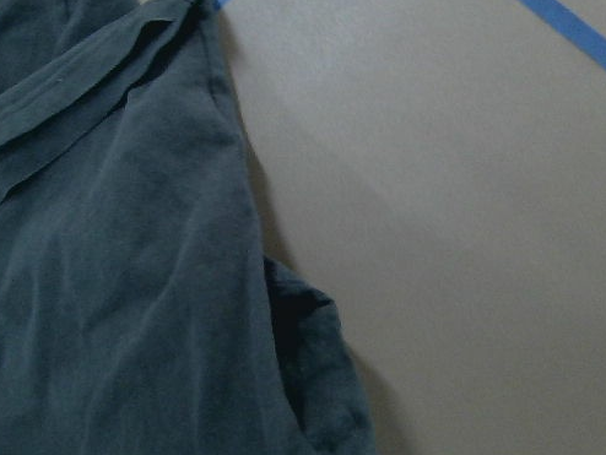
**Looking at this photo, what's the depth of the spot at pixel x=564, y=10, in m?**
Approx. 0.247 m.

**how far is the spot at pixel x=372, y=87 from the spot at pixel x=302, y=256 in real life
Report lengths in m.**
Approx. 0.085 m.

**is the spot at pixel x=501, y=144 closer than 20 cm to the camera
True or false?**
False.

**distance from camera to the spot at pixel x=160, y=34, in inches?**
Approx. 11.8 in.

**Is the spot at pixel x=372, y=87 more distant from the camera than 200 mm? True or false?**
True.

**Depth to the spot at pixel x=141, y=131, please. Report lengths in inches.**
Approx. 10.7 in.

